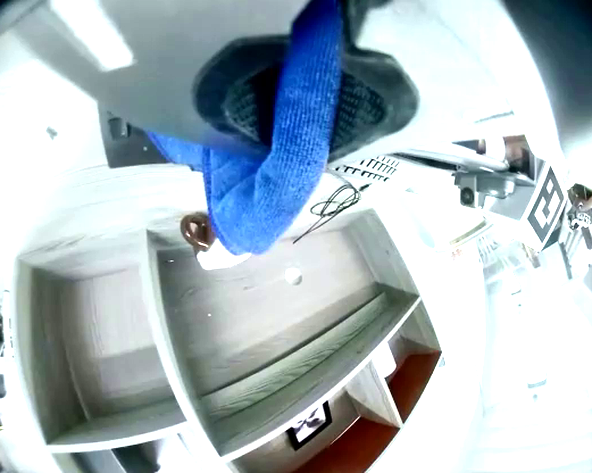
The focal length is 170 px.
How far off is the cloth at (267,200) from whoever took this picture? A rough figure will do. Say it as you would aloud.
eighty-five millimetres
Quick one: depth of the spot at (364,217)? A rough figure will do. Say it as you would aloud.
five hundred ninety-eight millimetres
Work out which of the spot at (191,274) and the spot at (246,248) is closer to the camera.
the spot at (246,248)
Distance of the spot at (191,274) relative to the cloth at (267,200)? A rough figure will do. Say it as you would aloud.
three hundred forty-one millimetres
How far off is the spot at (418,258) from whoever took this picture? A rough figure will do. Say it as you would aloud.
one thousand seven millimetres
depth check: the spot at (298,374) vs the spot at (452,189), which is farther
the spot at (452,189)
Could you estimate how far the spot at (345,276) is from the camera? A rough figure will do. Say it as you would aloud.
five hundred thirty-four millimetres
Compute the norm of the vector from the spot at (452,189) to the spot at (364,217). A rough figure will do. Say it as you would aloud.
eight hundred fifty millimetres
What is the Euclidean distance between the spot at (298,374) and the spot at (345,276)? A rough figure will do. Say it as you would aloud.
three hundred twenty-seven millimetres
